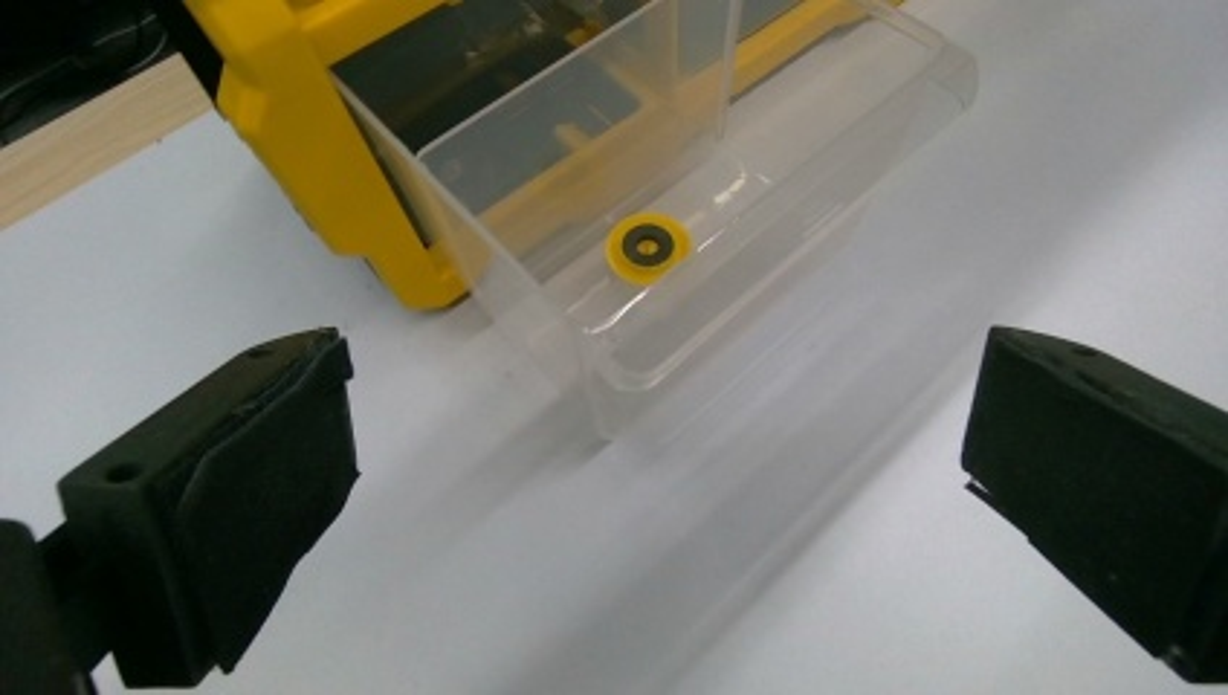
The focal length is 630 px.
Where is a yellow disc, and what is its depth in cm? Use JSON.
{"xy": [650, 238], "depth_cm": 22.1}
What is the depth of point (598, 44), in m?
0.17
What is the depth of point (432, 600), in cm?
19.5
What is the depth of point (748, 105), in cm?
28.6
